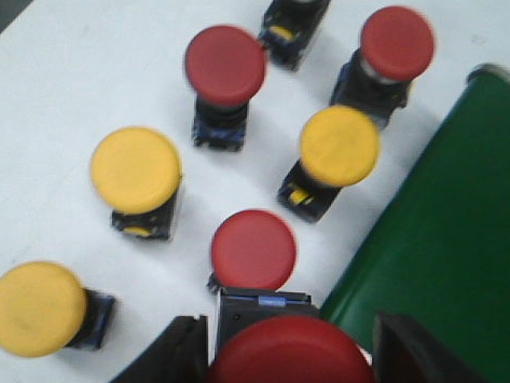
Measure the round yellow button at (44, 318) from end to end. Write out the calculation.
Actual span ≈ 3.7 cm
Edge pixels: (2, 276), (68, 342)
Span in the image = √((68 − 2)² + (342 − 276)²) = 93 px
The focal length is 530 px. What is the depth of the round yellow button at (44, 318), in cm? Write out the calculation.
Depth = focal length × actual span / span in the image = 530 × 3.7 / 93 = 21.1 cm
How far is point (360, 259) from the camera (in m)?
0.246
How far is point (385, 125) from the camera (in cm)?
31.4
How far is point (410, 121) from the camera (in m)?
0.336
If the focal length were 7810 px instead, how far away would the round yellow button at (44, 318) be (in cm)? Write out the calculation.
Depth = focal length × actual span / span in the image = 7810 × 3.7 / 93 = 310.7 cm
